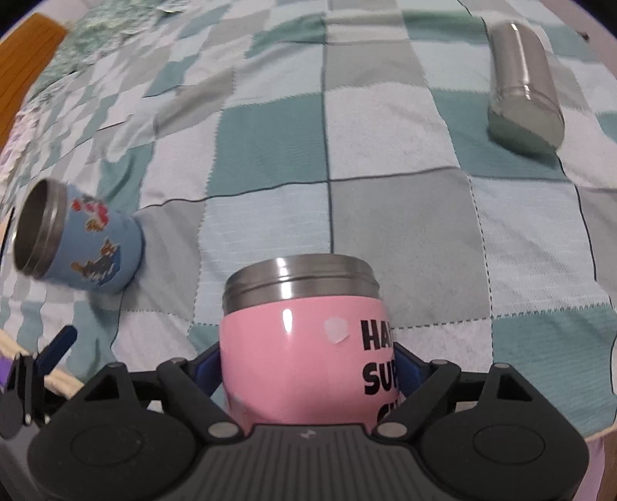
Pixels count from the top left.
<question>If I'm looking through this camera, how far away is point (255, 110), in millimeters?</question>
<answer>about 239 millimeters</answer>
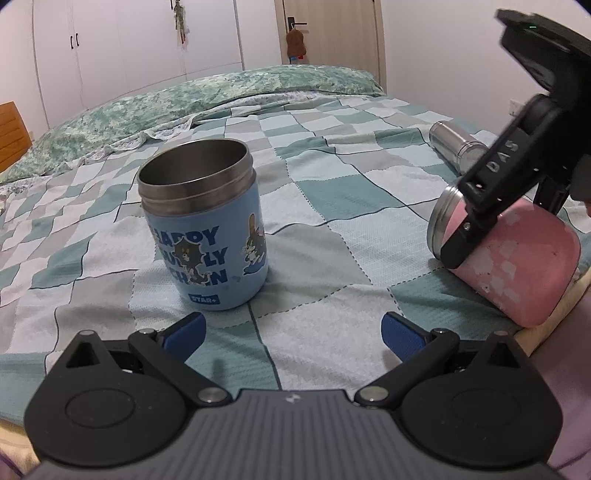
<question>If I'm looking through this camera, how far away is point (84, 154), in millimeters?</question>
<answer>about 781 millimeters</answer>
